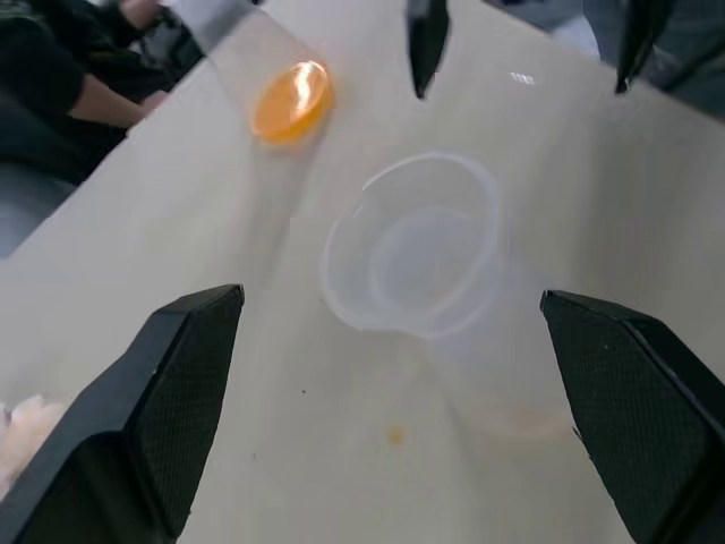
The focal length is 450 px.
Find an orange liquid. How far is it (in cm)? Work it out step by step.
Position in the image: (296, 102)
Endpoints: (260, 138), (327, 71)
Apparent size = √((327 − 260)² + (138 − 71)²) = 95 px
Real size ≈ 9.6 cm
Depth = focal length × real size / apparent size = 450 × 9.6 / 95 = 45.5 cm
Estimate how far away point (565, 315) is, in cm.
9.3
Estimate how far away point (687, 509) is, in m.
0.060
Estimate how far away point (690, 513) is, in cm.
6.0
